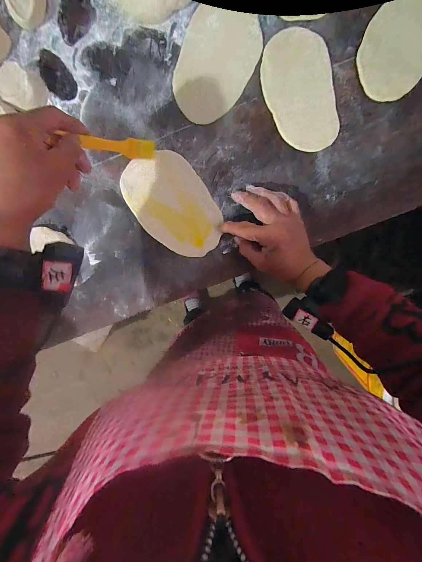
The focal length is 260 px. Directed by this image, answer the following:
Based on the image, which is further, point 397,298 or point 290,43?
point 290,43

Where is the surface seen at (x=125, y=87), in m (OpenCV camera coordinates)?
(-0.117, -0.263, 0.351)

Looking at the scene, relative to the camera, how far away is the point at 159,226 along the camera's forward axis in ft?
1.232

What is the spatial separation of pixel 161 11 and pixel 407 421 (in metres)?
0.492

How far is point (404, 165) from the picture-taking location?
36.2 cm

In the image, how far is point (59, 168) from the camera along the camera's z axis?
254 mm

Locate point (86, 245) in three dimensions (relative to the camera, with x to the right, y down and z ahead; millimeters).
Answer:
(-186, -54, 385)

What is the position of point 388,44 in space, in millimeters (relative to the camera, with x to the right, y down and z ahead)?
(230, -308, 335)

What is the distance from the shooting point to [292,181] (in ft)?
1.203

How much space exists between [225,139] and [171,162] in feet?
0.270

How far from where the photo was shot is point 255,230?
34.2 cm

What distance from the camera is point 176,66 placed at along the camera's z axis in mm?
345

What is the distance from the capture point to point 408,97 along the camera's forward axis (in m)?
0.345

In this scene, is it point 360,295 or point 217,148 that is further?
point 217,148

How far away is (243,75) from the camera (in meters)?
0.346

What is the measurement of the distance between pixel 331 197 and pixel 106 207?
32.6cm

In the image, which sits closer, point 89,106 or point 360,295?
point 360,295

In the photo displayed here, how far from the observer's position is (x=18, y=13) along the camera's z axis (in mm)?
327

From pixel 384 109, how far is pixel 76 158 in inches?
15.65

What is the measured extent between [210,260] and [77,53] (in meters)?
0.330

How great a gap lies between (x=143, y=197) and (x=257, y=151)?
0.571ft
